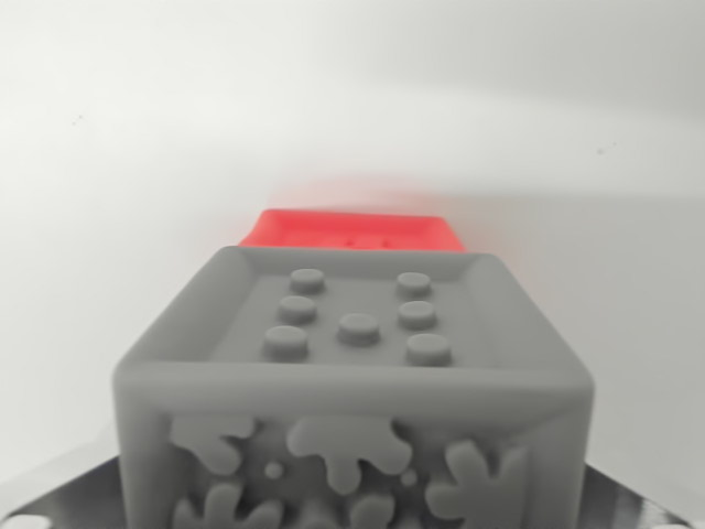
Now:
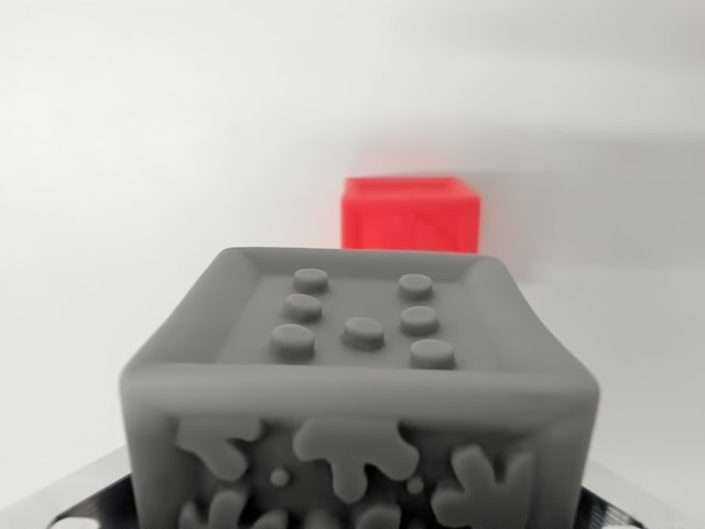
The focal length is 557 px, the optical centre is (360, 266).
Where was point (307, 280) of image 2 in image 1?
moved
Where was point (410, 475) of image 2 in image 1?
moved
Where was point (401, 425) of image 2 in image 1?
moved
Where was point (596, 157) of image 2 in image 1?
[666, 194]
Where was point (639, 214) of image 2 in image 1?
out of view
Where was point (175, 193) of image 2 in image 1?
out of view
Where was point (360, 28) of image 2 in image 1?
out of view
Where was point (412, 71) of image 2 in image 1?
[376, 39]
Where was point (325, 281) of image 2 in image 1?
moved
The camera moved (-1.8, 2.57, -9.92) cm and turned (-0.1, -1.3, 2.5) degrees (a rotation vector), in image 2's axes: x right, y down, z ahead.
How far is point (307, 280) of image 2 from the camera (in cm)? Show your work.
Same point in image 1: it moved, so can't triangulate
Estimated depth ~ 9.6 cm
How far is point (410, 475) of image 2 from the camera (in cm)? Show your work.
Same point in image 1: it moved, so can't triangulate
Estimated depth ~ 7.4 cm
